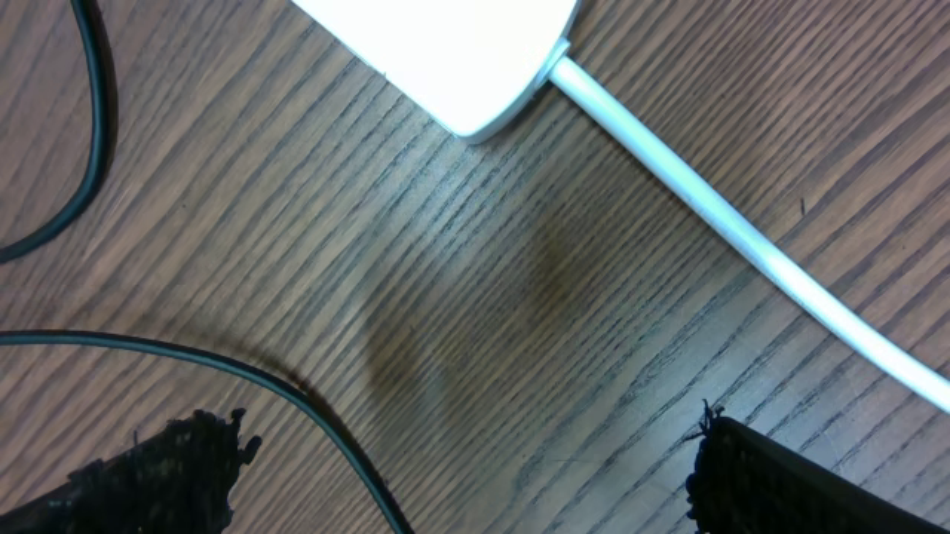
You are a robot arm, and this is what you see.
Looking at this frame, how far are the fingertips from the white elongated power strip? A rough figure will do. Answer: About 94 mm.
